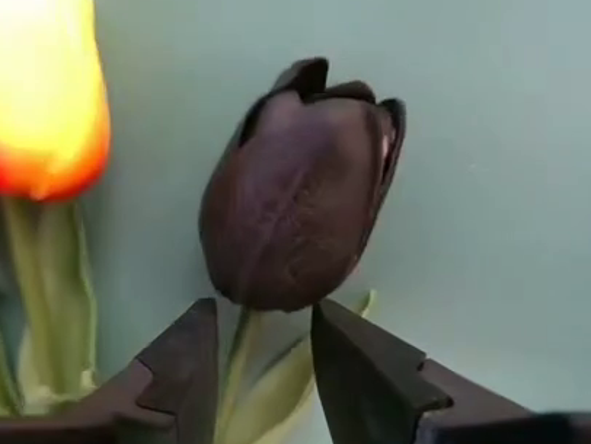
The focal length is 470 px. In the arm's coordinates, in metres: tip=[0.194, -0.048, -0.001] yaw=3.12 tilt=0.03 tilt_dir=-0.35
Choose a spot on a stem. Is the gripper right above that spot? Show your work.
Stem: at (240, 357)
Spot straight below the gripper: (275, 307)
Gap right in the picture ≈ -0.008 m
Gap up in the picture ≈ -0.013 m
Picture right, in the arm's axes = (cos(yaw), sin(yaw)) = (cos(3.12), sin(3.12)) = (-1.000, 0.022)
Picture up, in the arm's axes = (-sin(yaw), cos(yaw)) = (-0.022, -1.000)
Move = gap right × picture right + gap up × picture up = -0.008 × (-1.000, 0.022) + (-0.013) × (-0.022, -1.000) = (0.008, 0.013) m
Target = tip + move = (0.194, -0.048) + (0.008, 0.013) = (0.202, -0.035) m
Distance to move = √(0.008² + 0.013²) = 0.015 m
Lined up (within 0.02 m)? 0.015 < 0.02, so yes
